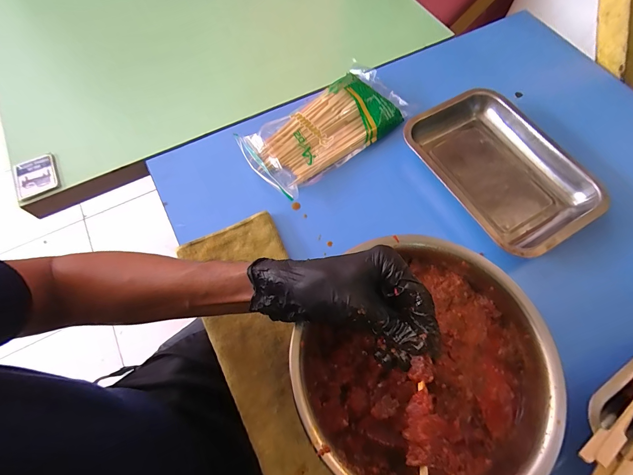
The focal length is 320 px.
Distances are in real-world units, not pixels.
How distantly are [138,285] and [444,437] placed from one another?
1.073 feet

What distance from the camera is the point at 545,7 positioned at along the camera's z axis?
37.51 inches

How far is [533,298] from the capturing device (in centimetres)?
42.4

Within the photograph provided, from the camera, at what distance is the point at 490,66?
0.619m

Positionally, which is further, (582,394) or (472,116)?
(472,116)

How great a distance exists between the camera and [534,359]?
0.978 feet

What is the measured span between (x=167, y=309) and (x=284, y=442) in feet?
0.607

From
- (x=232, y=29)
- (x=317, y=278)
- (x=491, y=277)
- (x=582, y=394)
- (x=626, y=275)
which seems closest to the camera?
(x=317, y=278)

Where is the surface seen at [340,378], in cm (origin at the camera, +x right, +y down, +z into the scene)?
(2.4, 14.2, 32.7)

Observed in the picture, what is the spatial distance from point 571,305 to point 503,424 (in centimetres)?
20.8

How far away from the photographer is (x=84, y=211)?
1.355 m

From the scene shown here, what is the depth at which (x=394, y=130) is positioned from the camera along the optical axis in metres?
0.517

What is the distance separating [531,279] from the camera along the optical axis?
0.431 m

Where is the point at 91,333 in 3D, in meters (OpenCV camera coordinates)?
(-0.751, 0.319, 1.076)

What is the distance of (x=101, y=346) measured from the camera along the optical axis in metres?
1.085

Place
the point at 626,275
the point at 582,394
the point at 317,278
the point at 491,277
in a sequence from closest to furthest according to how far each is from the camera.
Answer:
1. the point at 317,278
2. the point at 491,277
3. the point at 582,394
4. the point at 626,275

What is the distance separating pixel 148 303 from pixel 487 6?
1382mm

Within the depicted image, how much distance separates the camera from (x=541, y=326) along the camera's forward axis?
0.986 feet

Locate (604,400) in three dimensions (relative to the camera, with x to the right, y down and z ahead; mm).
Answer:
(295, 167, 333)

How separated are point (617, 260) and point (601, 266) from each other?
3.0 centimetres

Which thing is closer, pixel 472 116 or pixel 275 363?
pixel 275 363

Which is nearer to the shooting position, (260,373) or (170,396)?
(260,373)

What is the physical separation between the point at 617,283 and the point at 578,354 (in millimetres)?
122
